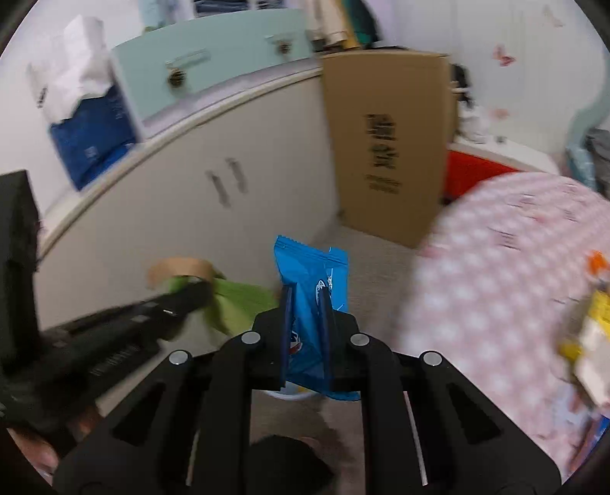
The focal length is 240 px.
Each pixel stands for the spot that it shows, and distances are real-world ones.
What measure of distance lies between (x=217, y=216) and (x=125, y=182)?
0.924 feet

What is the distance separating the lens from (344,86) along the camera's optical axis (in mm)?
671

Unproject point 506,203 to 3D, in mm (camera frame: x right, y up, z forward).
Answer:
(215, 43, 181)

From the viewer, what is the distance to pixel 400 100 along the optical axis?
60.1 cm

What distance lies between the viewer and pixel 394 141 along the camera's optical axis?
2.395 ft

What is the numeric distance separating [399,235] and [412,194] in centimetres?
23.4

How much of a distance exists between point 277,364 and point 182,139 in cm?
55.3

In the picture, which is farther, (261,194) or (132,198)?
(261,194)

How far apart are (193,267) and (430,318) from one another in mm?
160

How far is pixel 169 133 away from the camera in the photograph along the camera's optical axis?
43.2cm

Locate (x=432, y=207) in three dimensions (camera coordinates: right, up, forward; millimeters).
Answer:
(503, 152, 833)

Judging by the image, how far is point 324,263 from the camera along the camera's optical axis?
136 mm

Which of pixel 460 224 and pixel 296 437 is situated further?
pixel 296 437

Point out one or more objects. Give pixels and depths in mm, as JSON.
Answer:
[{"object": "pink checked table", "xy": [497, 267], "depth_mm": 142}, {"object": "blue snack wrapper", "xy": [312, 275], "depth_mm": 128}, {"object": "tall cardboard box", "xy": [385, 144], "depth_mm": 760}]

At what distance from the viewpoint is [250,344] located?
0.076 metres

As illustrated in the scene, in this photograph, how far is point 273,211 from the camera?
0.802m

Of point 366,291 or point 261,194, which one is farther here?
point 366,291

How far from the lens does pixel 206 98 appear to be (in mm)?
548
